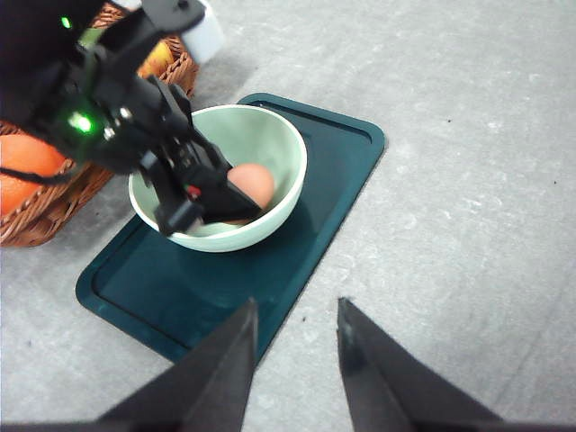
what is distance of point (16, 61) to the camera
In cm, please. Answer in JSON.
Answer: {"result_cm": 18.2}
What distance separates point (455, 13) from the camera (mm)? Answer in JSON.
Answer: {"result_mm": 497}
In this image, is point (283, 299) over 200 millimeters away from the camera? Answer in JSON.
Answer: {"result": true}
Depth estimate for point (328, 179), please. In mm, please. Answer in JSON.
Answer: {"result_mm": 362}
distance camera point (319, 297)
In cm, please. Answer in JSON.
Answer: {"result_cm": 30.3}
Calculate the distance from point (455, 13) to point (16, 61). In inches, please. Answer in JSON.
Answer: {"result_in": 19.0}
